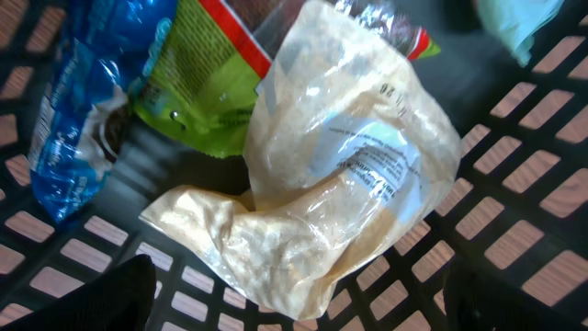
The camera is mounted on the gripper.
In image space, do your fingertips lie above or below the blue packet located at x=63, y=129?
below
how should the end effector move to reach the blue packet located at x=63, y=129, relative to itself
left by 0.113 meters / up by 0.025 meters / forward by 0.068 meters
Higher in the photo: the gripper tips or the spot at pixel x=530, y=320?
the gripper tips
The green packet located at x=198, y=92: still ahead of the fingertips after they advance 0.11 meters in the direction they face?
no
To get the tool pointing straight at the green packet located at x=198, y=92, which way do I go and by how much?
left by 0.048 meters / up by 0.040 meters
